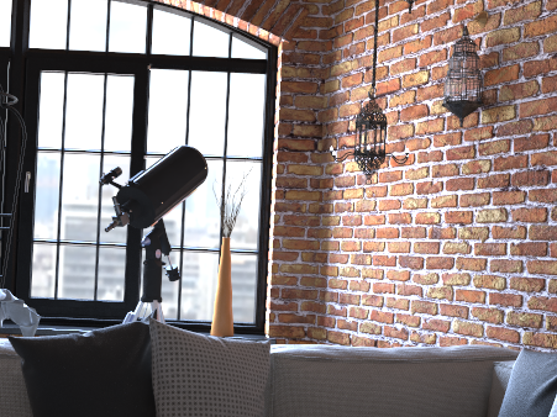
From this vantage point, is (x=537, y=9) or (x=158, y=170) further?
(x=158, y=170)

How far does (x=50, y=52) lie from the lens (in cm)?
608

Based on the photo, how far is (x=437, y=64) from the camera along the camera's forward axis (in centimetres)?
491

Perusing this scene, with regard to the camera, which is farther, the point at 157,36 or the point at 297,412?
the point at 157,36

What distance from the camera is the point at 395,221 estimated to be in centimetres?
515

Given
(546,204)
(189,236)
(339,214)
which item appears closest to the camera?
(546,204)

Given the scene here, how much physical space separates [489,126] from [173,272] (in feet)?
5.28

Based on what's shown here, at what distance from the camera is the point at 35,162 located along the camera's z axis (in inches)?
237

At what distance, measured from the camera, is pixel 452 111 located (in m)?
4.55

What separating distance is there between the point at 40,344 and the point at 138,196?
6.12 feet

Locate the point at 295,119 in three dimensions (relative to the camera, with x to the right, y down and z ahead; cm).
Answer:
(9, -48, 593)

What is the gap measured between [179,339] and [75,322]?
9.65 ft

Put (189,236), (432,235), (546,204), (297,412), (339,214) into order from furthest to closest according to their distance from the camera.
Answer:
(189,236)
(339,214)
(432,235)
(546,204)
(297,412)

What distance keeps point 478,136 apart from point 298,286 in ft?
5.44

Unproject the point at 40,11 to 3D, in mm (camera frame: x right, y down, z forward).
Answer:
(-9455, -7815, 43166)

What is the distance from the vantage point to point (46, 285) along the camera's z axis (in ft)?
141

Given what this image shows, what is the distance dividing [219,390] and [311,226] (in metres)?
2.80

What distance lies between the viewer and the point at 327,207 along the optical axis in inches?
229

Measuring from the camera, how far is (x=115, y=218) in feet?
15.8

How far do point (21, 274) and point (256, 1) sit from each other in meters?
1.97

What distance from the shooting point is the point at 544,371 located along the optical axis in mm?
3338

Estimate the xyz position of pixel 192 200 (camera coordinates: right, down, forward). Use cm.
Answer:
(-346, -32, 4364)
